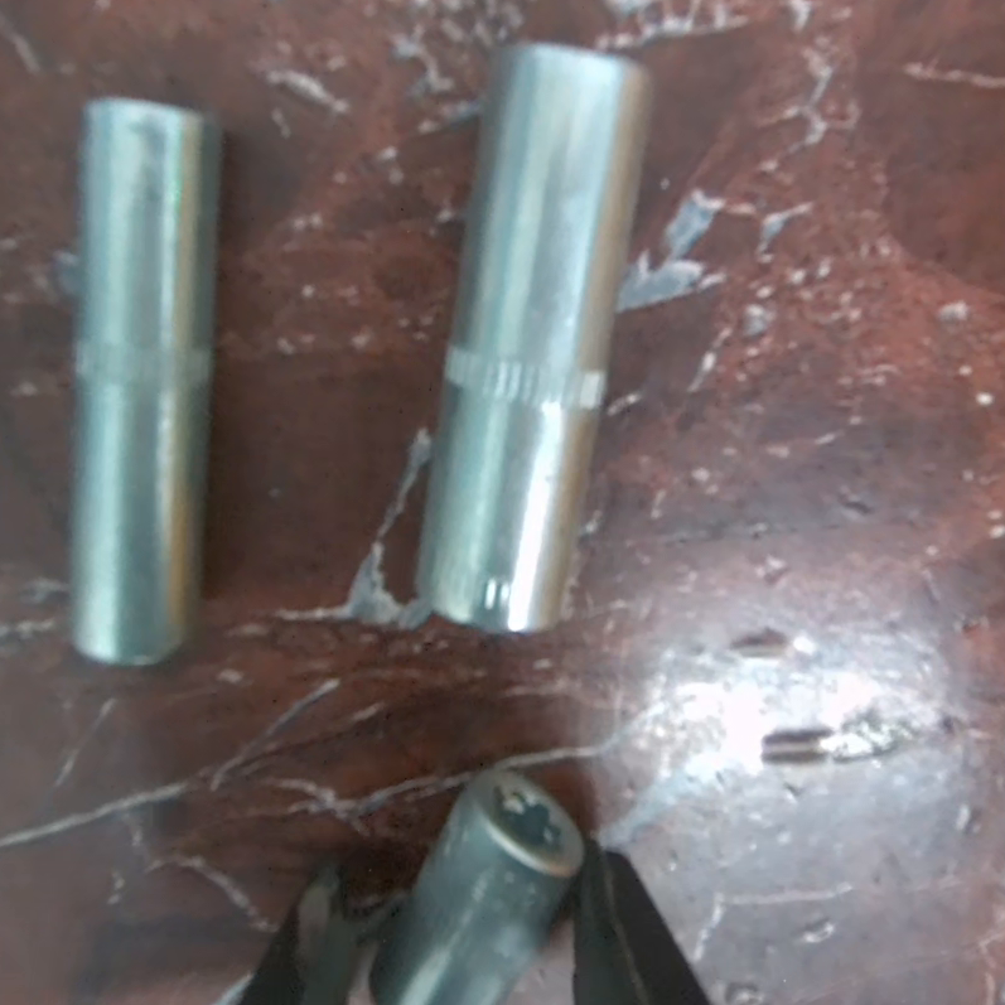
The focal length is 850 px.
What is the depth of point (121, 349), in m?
0.074
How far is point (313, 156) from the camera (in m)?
0.082
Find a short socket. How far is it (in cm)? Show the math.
Location: (479, 913)
Edge pixels: (413, 884), (539, 952)
Apparent span = sqrt((539 - 413)**2 + (952 - 884)**2) = 143 px
Actual span ~ 1.4 cm
Depth = focal length * actual span / apparent span = 850 * 1.4 / 143 = 8.3 cm
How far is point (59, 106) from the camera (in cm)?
7.9
